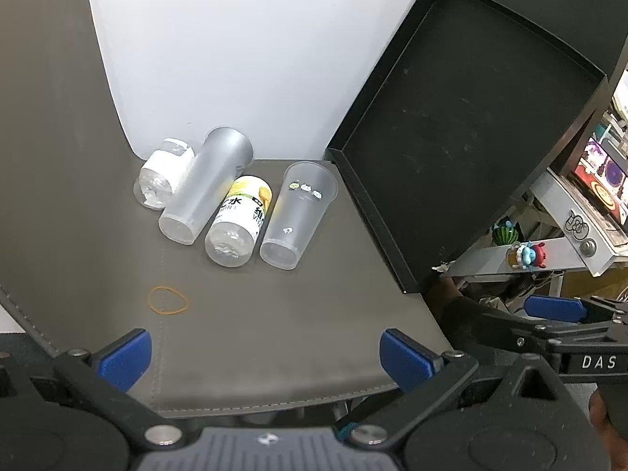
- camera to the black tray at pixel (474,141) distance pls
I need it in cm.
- approximately 41.4 centimetres
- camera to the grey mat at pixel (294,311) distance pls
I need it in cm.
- approximately 43.1 centimetres
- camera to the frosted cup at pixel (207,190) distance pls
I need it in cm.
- approximately 46.6 centimetres
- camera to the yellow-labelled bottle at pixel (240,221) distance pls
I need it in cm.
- approximately 43.6 centimetres
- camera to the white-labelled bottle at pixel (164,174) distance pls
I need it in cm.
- approximately 46.0 centimetres
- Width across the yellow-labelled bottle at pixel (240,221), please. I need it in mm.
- approximately 59 millimetres
